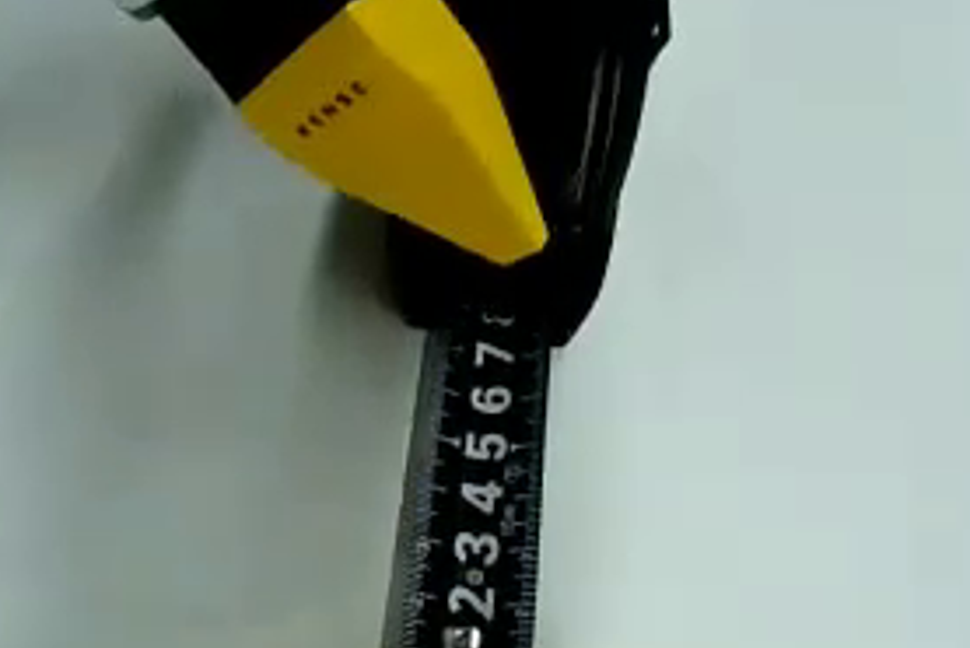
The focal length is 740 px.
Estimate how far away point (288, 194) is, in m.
0.182
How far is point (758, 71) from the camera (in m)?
0.211
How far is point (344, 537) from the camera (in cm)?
14.0
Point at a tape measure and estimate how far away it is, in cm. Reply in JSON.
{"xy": [463, 618], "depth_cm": 11.5}
